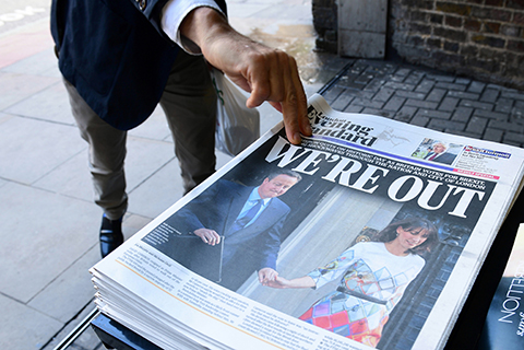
Tell me how wide the khaki trousers is.
A: 1.9 ft
B: 1.3 ft
B
How much distance separates the camera from the khaki trousers?
A: 7.7 ft
B: 16.3 ft
A
What's the depth to the white plastic bag?
A: 1.9 ft
B: 7.8 ft
C: 3.8 ft
D: 15.8 ft
B
